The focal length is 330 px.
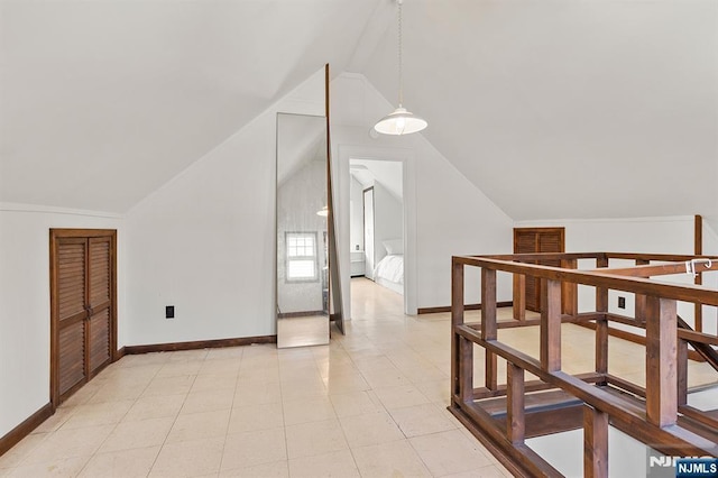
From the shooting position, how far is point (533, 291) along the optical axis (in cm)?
452

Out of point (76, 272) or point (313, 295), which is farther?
point (313, 295)

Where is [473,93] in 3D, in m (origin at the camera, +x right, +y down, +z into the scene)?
(1.13, -1.43, 3.25)

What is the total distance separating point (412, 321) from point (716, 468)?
318cm

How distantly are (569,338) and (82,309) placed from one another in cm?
444

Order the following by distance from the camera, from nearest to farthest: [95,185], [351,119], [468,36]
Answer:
[95,185] < [468,36] < [351,119]

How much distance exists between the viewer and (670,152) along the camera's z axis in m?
2.48

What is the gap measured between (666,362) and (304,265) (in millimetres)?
2788

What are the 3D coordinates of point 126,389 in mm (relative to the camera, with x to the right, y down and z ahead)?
(-1701, 1103, 2406)

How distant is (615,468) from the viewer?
1984 mm

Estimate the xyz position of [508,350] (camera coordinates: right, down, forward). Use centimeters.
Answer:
(78, 58, 171)

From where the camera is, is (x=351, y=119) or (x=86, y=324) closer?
(x=86, y=324)

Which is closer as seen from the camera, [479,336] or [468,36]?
[479,336]

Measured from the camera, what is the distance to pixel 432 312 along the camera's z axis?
455 cm

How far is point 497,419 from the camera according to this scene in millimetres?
1928

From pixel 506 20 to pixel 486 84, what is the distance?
643 millimetres

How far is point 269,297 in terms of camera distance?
133 inches

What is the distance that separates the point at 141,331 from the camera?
3121mm

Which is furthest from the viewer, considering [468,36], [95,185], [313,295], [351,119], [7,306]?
[351,119]

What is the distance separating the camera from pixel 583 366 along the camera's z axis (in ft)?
9.04

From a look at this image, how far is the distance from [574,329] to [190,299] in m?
4.23

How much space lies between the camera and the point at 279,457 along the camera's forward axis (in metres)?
1.68

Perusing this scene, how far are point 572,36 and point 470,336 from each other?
6.90 feet
